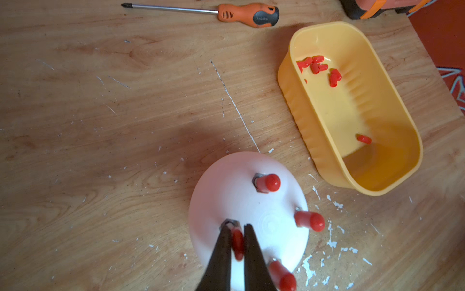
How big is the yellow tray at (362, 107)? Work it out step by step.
Physical size ≈ 24.5 cm
Opposite edges: (306, 27), (388, 191)
Size in the image = √((388 − 306)² + (191 − 27)²) = 183 px
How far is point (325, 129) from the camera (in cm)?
21.3
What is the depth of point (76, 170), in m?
0.195
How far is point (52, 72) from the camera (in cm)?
21.2
